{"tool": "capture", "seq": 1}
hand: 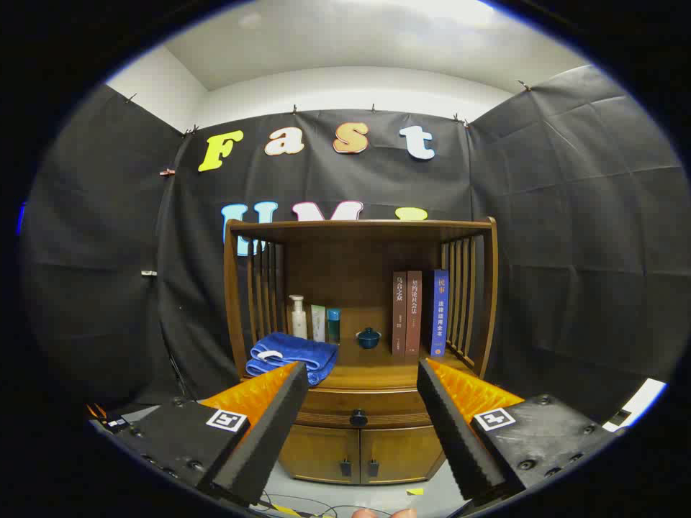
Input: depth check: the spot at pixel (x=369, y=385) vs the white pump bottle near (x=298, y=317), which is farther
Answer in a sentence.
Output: Between the spot at pixel (x=369, y=385) and the white pump bottle near (x=298, y=317), the one lying at greater depth is the white pump bottle near (x=298, y=317).
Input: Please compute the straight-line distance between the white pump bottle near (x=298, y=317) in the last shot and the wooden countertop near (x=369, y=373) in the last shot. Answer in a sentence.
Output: The vector from the white pump bottle near (x=298, y=317) in the last shot to the wooden countertop near (x=369, y=373) in the last shot has a length of 28.7cm.
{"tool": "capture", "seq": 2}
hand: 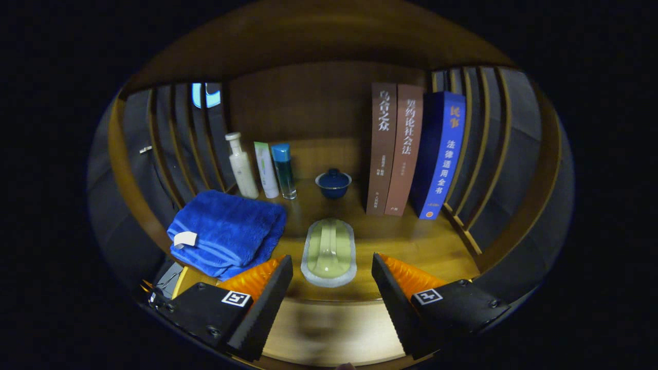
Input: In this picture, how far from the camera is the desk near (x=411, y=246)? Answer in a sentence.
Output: The desk near (x=411, y=246) sits 24.2cm from the camera.
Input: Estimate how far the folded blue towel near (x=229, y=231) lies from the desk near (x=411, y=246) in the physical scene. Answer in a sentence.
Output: The desk near (x=411, y=246) and the folded blue towel near (x=229, y=231) are 28.4cm apart.
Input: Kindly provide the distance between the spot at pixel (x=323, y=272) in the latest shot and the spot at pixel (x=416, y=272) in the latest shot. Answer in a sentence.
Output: The direct distance between the spot at pixel (x=323, y=272) in the latest shot and the spot at pixel (x=416, y=272) in the latest shot works out to 12.3cm.
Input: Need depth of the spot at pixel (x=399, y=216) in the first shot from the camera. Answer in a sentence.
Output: Looking through the camera, the spot at pixel (x=399, y=216) in the first shot is about 111.5cm away.
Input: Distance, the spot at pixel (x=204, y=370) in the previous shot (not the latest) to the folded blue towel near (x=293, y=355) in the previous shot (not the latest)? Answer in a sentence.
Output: From the spot at pixel (x=204, y=370) in the previous shot (not the latest) to the folded blue towel near (x=293, y=355) in the previous shot (not the latest) it is 108.1cm.
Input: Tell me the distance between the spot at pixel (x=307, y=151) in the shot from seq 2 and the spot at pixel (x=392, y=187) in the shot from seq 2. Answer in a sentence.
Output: As the crow flies, the spot at pixel (x=307, y=151) in the shot from seq 2 to the spot at pixel (x=392, y=187) in the shot from seq 2 is 23.9cm.
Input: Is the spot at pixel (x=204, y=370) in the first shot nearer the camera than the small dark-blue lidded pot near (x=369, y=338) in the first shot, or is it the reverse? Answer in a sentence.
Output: Between the small dark-blue lidded pot near (x=369, y=338) in the first shot and the spot at pixel (x=204, y=370) in the first shot, the nearer to the camera turns out to be the small dark-blue lidded pot near (x=369, y=338) in the first shot.
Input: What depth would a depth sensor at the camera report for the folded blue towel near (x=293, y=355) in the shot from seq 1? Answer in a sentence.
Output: The folded blue towel near (x=293, y=355) in the shot from seq 1 appears at a camera distance of 48.4cm.
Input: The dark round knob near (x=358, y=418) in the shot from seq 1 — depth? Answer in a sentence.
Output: The dark round knob near (x=358, y=418) in the shot from seq 1 sits 38.4cm from the camera.
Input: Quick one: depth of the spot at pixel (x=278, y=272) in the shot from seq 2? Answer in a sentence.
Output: The depth of the spot at pixel (x=278, y=272) in the shot from seq 2 is 10.6cm.
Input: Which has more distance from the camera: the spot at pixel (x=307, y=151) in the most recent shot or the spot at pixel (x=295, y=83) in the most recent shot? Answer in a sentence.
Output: Of the spot at pixel (x=295, y=83) in the most recent shot and the spot at pixel (x=307, y=151) in the most recent shot, the one farther from the camera is the spot at pixel (x=307, y=151) in the most recent shot.
